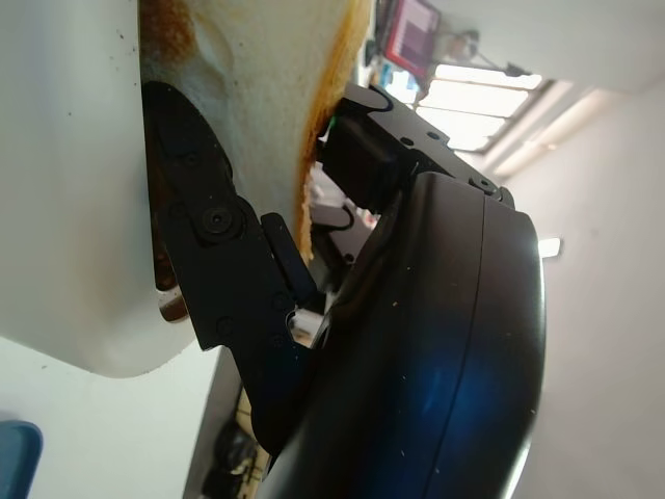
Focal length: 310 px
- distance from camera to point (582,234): 2441 millimetres
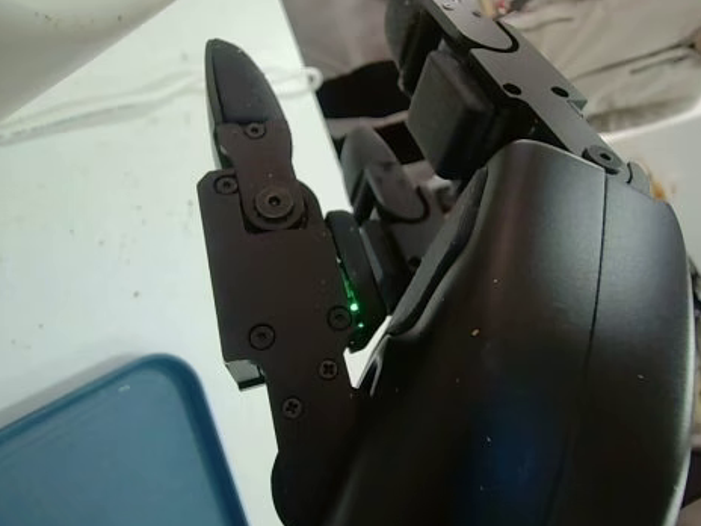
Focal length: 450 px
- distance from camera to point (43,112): 238 millimetres
